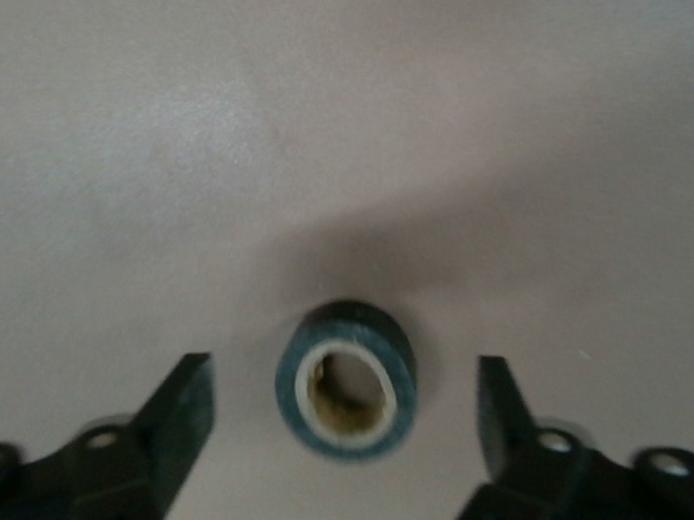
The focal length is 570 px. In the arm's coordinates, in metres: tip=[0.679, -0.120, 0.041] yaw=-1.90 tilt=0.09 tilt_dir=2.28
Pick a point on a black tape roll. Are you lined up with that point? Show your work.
Black tape roll: pixel (347, 381)
Where the gripper would land: (352, 360)
Gap right in the picture ≈ -0.003 m
Gap up in the picture ≈ -0.018 m
Picture right, in the arm's axes = (cos(yaw), sin(yaw)) = (cos(-1.90), sin(-1.90)) = (-0.323, -0.946)
Picture up, in the arm's axes = (-sin(yaw), cos(yaw)) = (0.946, -0.323)
Move = gap right * picture right + gap up * picture up = -0.003 * (-0.323, -0.946) + (-0.018) * (0.946, -0.323) = (-0.016, 0.009) m
Target = tip + move = (0.679, -0.120) + (-0.016, 0.009) = (0.663, -0.111) m
Distance to move = sqrt((-0.016)^2 + 0.009^2) = 0.018 m
Lined up (within 0.02 m)? 0.018 < 0.02, so yes
